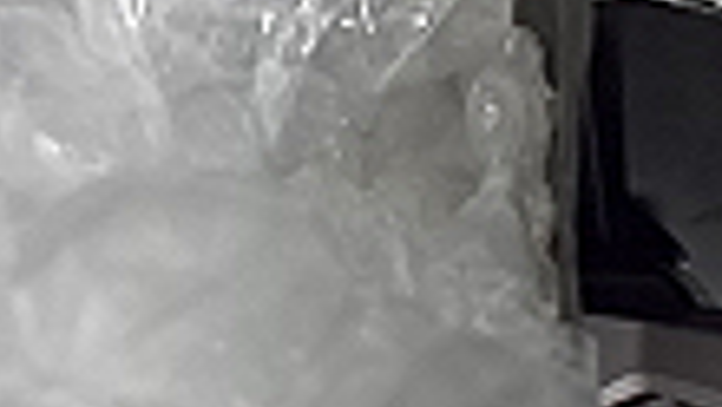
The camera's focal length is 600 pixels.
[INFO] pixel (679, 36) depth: 54.3 centimeters
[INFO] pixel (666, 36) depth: 54.1 centimeters
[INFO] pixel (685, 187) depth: 53.5 centimeters
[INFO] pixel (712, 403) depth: 26.1 centimeters
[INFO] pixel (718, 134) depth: 55.8 centimeters
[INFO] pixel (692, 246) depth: 52.4 centimeters
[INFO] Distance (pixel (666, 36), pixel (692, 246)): 18.8 centimeters
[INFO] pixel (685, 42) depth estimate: 54.5 centimeters
